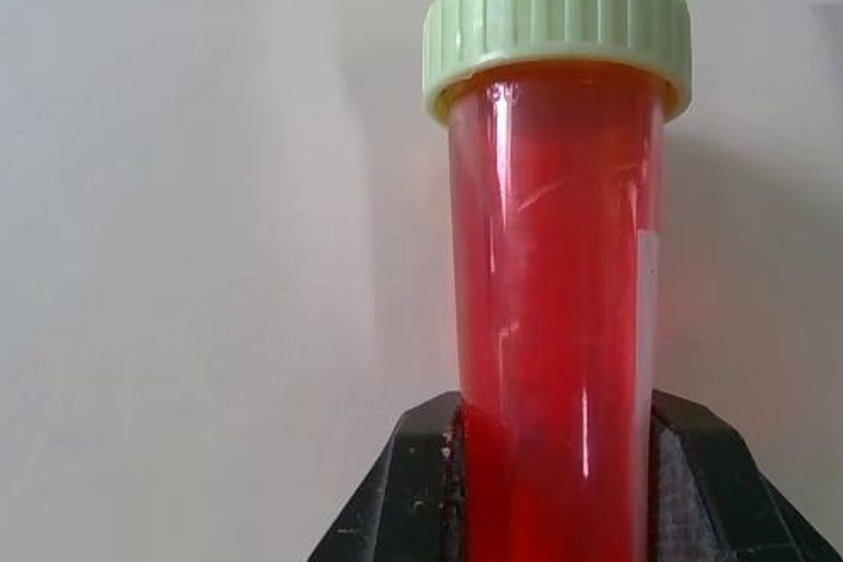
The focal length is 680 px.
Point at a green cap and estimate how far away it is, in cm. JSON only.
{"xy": [545, 7], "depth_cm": 7.6}
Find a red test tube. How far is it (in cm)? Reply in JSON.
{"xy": [557, 58], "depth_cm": 7.6}
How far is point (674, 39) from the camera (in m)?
0.081
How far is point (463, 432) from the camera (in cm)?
9.1
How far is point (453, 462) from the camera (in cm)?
8.2
